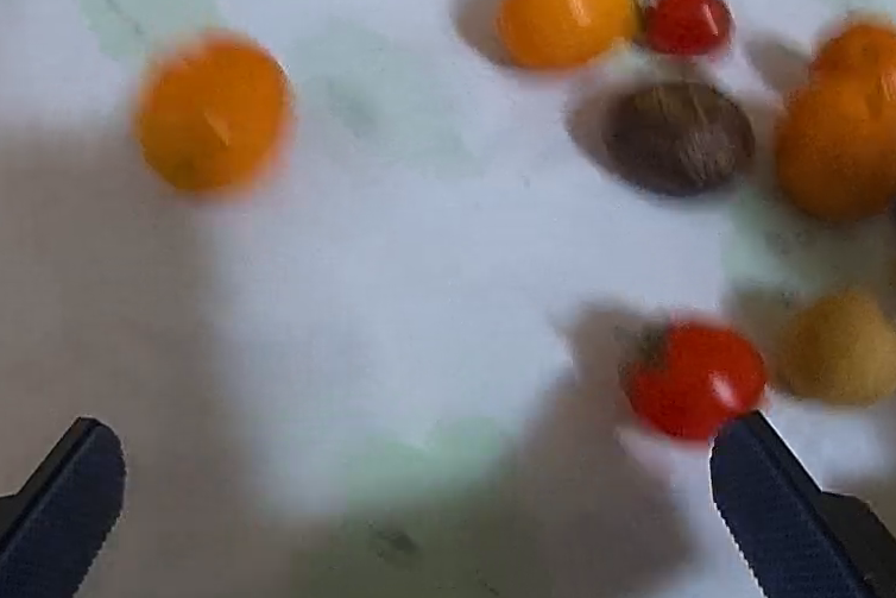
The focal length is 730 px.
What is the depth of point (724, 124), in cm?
16.9
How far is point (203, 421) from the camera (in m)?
0.14
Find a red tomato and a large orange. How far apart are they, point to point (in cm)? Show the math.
Red tomato: pixel (696, 375), depth: about 12.5 cm
Large orange: pixel (215, 107), depth: about 15.1 cm
Offset across the image: about 10.8 cm
Depth offset = 15.1 - 12.5 = 2.6 cm
Straight-line distance = sqrt(offset across the image^2 + depth offset^2) = sqrt(10.8^2 + 2.6^2) = 11.1 cm
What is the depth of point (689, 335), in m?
0.13
